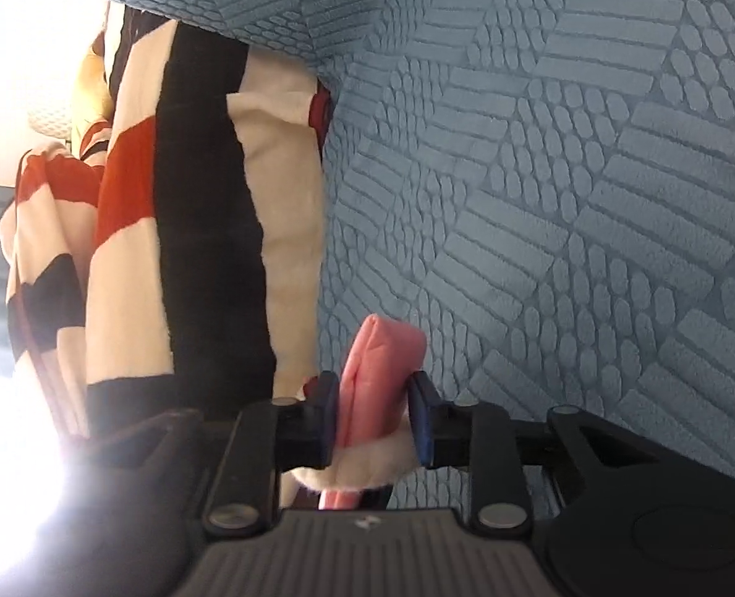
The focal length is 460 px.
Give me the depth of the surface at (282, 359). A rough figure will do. 33 cm.
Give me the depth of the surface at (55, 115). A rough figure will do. 128 cm.
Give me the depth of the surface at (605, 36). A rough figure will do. 16 cm.
